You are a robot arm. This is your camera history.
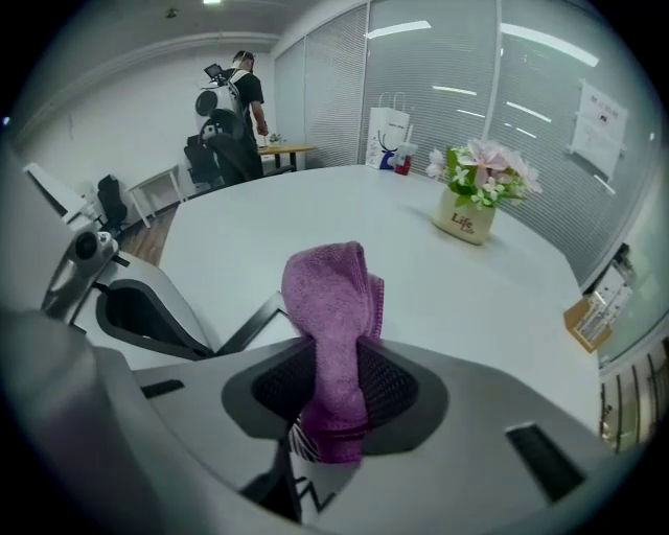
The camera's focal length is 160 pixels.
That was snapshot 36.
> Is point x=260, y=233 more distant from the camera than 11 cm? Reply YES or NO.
YES
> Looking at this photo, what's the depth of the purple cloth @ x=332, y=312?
11.0 cm
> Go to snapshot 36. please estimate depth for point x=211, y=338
11.6 cm
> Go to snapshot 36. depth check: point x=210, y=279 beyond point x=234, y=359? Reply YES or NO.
YES
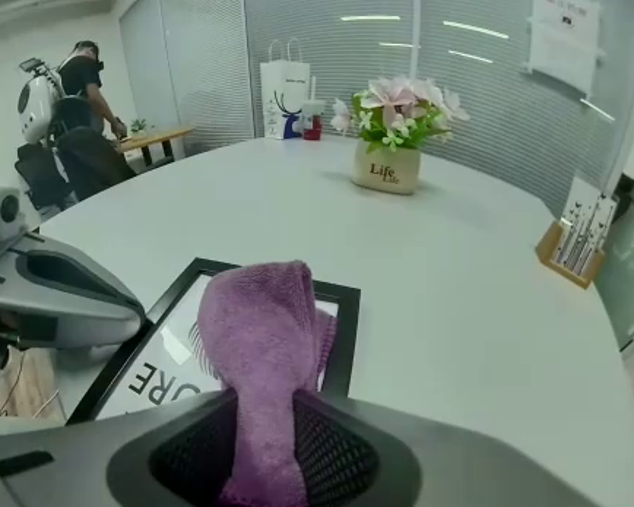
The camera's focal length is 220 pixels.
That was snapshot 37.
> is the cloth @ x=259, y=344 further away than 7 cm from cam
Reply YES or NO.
YES
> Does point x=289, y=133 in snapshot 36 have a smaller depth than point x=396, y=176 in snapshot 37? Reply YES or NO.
NO
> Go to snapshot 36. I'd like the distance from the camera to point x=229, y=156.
49.4 cm
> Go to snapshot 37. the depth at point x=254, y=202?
31.9 cm
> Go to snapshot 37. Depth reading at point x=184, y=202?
31.7 cm
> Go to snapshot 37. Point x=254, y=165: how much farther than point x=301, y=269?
36.3 cm
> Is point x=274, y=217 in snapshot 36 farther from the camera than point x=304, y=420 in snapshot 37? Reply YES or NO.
YES
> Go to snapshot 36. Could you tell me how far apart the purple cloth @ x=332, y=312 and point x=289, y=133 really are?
320.0 cm
